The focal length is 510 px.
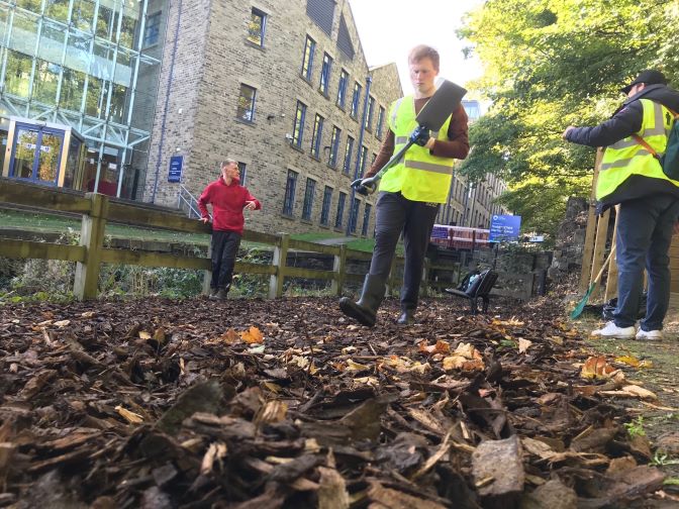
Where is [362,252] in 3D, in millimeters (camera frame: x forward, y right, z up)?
(10781, 478, 32)

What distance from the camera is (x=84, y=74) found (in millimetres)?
21906

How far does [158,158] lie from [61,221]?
861 cm

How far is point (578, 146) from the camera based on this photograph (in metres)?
12.0

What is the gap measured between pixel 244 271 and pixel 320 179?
20909 millimetres

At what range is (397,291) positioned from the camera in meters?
12.1

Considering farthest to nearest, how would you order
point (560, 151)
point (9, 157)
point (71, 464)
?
point (9, 157) → point (560, 151) → point (71, 464)

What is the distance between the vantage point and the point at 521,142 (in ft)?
50.8

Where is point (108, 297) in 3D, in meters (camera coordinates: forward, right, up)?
(5.61, -2.53, -0.47)

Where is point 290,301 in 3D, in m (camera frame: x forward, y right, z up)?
(7.41, -0.71, -0.68)

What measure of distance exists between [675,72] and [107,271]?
8857 mm

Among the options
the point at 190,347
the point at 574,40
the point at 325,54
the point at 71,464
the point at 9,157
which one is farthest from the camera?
the point at 325,54

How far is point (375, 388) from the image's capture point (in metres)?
1.75

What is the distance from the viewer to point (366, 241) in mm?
24938

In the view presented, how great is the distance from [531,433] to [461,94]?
2.96 m

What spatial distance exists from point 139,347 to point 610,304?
14.3 feet

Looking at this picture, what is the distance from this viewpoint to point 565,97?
11758 millimetres

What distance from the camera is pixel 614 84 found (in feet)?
33.0

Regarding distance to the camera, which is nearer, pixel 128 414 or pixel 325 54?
pixel 128 414

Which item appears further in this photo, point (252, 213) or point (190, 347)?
point (252, 213)

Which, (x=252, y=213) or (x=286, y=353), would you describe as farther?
(x=252, y=213)

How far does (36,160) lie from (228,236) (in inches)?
632

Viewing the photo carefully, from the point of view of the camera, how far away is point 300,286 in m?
12.9
